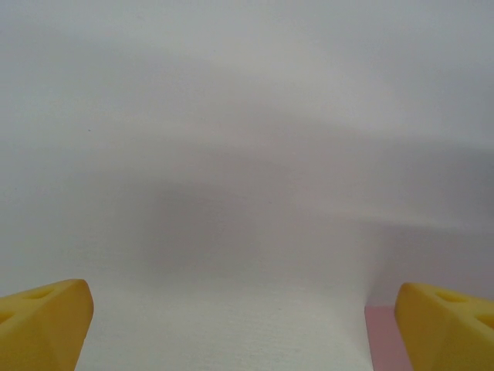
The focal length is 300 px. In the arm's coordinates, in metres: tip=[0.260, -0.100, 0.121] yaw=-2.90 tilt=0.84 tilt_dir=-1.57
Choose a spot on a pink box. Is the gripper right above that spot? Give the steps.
Pink box: at (382, 339)
Spot straight below the gripper: (204, 296)
Gap right in the picture: about 0.118 m
Gap up in the picture: about -0.027 m
Picture right, in the arm's axes = (cos(yaw), sin(yaw)) = (cos(-2.90), sin(-2.90)) = (-0.971, -0.239)
Picture up, in the arm's axes = (-sin(yaw), cos(yaw)) = (0.239, -0.971)
Move = gap right * picture right + gap up * picture up = 0.118 * (-0.971, -0.239) + (-0.027) * (0.239, -0.971) = (-0.121, -0.002) m
Goal = tip + move = (0.260, -0.100) + (-0.121, -0.002) = (0.139, -0.102) m
Length of the move = sqrt((-0.121)^2 + (-0.002)^2) = 0.121 m
Lined up (within 0.02 m)? 0.121 >= 0.02, so no
